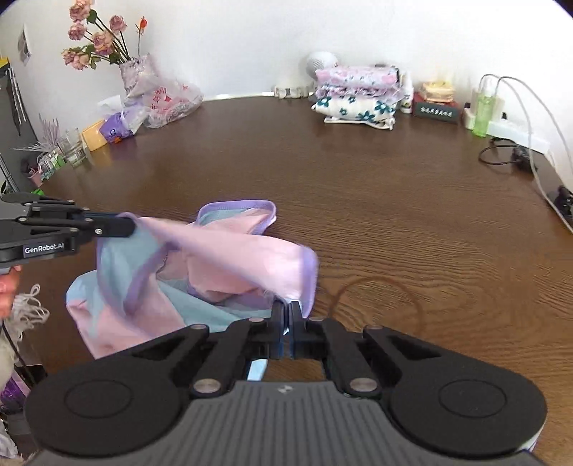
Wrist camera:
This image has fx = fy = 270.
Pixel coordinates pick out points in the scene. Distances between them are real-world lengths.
### The spot at pixel <486, 261> and the spot at pixel <350, 147>: distance? Reply in plain English.
Measured in 3D, the distance from the spot at pixel <486, 261> to the spot at pixel <350, 147> is 270 mm.

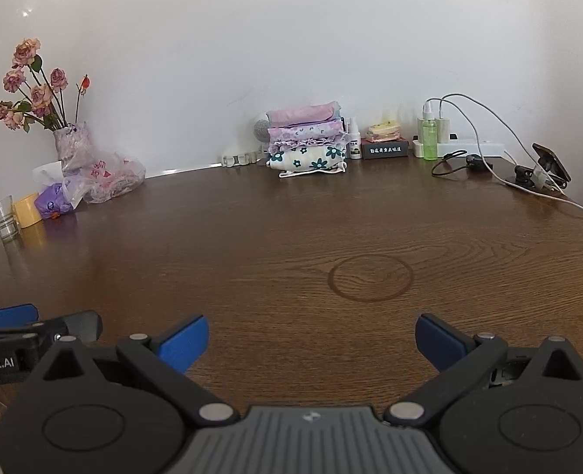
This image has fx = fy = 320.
### The spot at pixel <135, 163> and the spot at pixel <271, 324>: distance? Reply in plain English.
Measured in 3D, the distance from the spot at pixel <135, 163> to the spot at pixel <271, 324> is 789 mm.

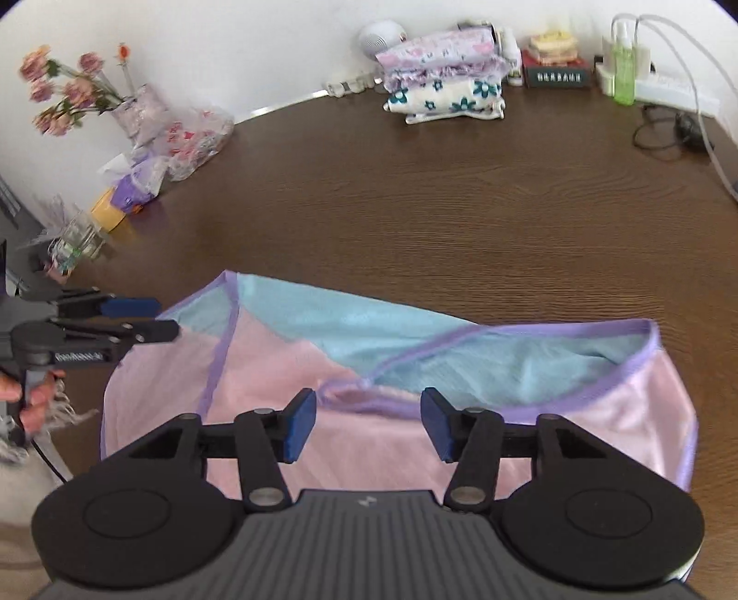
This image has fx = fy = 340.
### The spot at pixel <520, 111> and the spot at pixel <361, 203>: distance? Reply in plain English.
Measured in 3D, the distance from the spot at pixel <520, 111> to the spot at pixel <361, 203> is 254 mm.

